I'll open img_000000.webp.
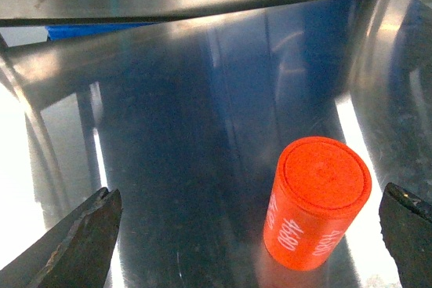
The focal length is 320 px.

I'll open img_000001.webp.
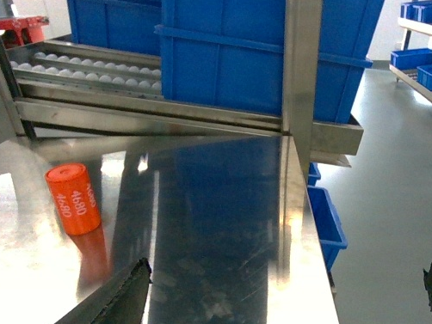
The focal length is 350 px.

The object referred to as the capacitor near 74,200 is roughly 9.3 cm long.
